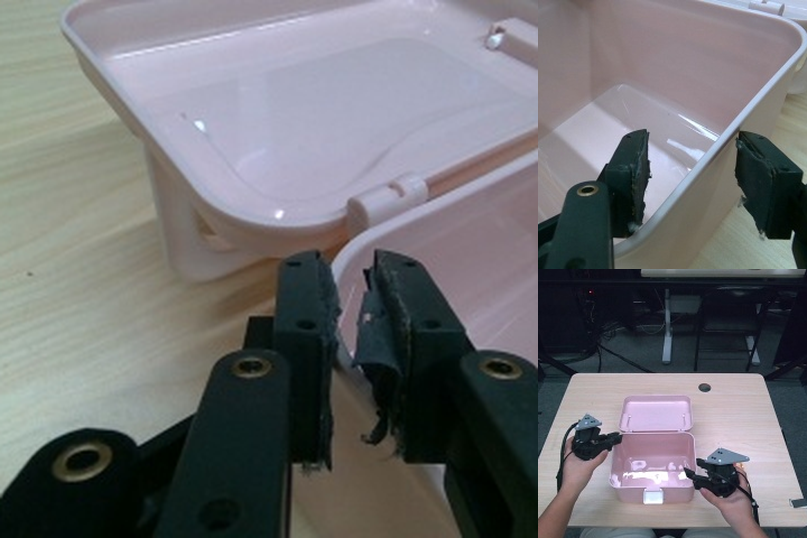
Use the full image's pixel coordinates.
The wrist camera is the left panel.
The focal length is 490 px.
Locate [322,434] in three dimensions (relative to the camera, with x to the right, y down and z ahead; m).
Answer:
(0.009, 0.027, 0.079)

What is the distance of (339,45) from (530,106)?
96 mm

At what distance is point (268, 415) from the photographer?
0.204 feet

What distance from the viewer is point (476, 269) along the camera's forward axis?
18.9cm

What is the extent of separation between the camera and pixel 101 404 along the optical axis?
0.21m

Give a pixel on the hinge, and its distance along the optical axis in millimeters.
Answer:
(387,200), 122 millimeters

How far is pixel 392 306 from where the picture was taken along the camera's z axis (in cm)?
8.6

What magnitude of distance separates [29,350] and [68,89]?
0.19m

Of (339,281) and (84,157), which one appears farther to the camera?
(84,157)

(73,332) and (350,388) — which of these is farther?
(73,332)

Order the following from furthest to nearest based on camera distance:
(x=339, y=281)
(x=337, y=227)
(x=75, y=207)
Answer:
(x=75, y=207)
(x=337, y=227)
(x=339, y=281)

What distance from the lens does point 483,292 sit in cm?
21.9

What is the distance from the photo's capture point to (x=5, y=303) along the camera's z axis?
0.24m

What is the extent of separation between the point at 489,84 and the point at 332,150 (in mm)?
97

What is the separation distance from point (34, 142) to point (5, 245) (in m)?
0.08

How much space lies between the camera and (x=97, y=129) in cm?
31.1

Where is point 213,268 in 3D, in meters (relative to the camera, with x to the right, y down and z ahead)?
(-0.026, -0.001, 0.240)

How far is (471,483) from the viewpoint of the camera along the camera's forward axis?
68 millimetres
